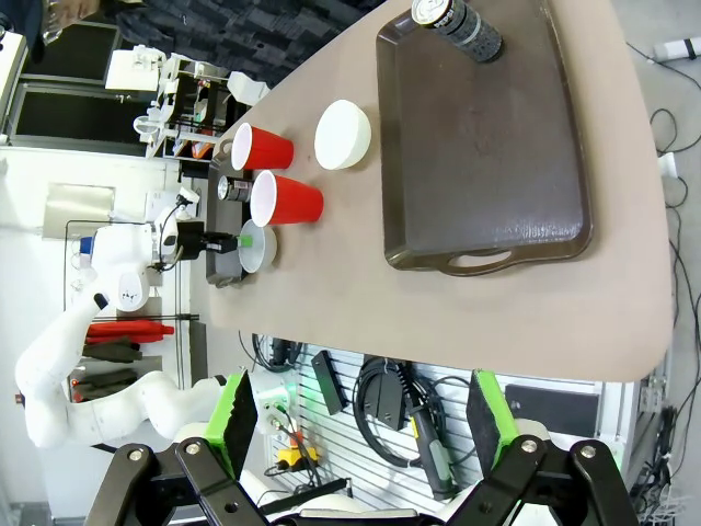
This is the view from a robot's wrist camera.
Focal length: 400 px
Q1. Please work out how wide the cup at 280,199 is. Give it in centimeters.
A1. Roughly 7.7 cm.

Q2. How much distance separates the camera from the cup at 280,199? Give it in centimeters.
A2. 64.0 cm.

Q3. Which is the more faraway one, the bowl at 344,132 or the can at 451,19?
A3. That's the bowl.

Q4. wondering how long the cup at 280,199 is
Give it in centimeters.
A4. That's around 12.9 cm.

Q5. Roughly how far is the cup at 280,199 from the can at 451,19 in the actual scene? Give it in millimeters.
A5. 395 mm

